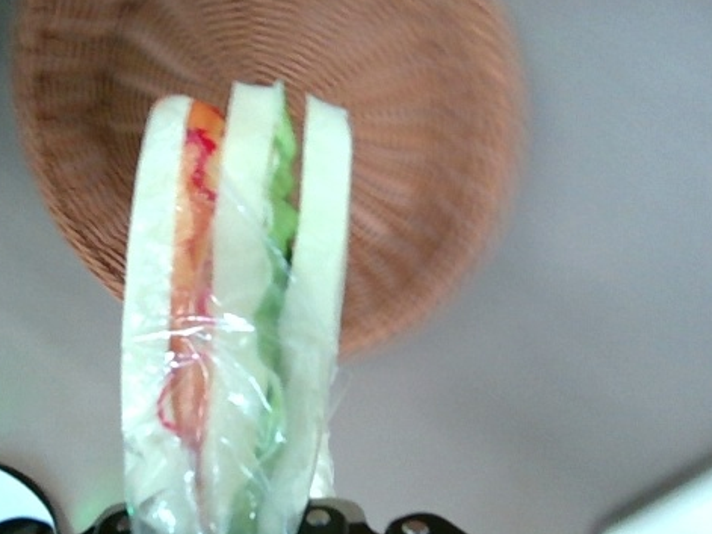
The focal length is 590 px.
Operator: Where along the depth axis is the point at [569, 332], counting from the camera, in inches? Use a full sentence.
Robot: The depth of the point at [569, 332] is 16.0 in.
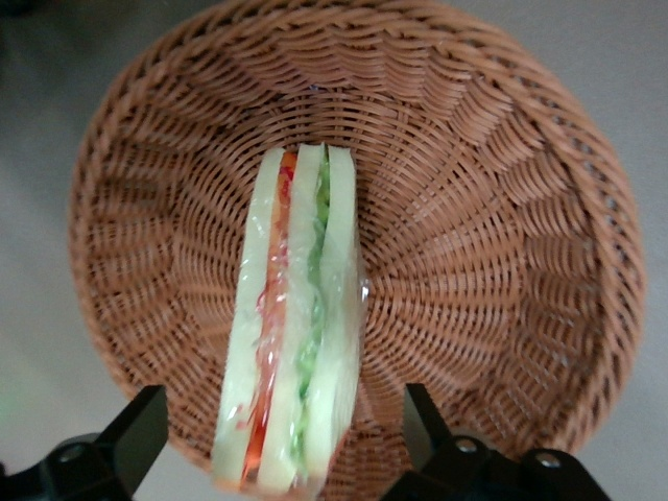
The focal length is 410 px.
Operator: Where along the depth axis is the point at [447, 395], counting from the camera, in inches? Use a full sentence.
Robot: The depth of the point at [447, 395] is 9.9 in.
